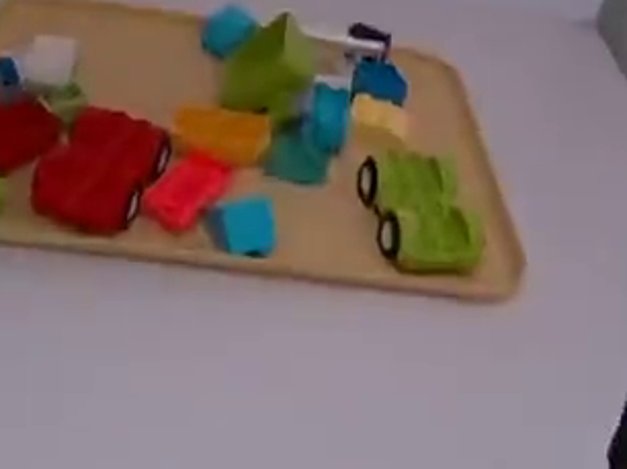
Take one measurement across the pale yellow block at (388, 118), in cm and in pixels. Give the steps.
Real size ≈ 4.4 cm
Opposite edges: (350, 113), (409, 122)
Size in the image = √((409 − 350)² + (122 − 113)²) = 60 px
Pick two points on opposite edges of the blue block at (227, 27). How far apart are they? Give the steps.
Real size ≈ 4.2 cm
Opposite edges: (206, 49), (244, 11)
Size in the image = √((244 − 206)² + (49 − 11)²) = 54 px
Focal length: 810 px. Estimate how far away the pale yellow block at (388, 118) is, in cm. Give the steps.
Distance = focal length × real size ÷ size in the image = 810 × 4.4 ÷ 60 = 59.4 cm
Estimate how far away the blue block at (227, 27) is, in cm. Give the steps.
Distance = focal length × real size ÷ size in the image = 810 × 4.2 ÷ 54 = 63.0 cm
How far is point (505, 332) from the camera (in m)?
0.47
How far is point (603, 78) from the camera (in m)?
0.72
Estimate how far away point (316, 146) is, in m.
0.55
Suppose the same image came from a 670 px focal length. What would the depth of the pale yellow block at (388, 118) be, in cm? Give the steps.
Distance = focal length × real size ÷ size in the image = 670 × 4.4 ÷ 60 = 49.1 cm
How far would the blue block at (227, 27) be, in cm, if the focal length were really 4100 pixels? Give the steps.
Distance = focal length × real size ÷ size in the image = 4100 × 4.2 ÷ 54 = 318.9 cm
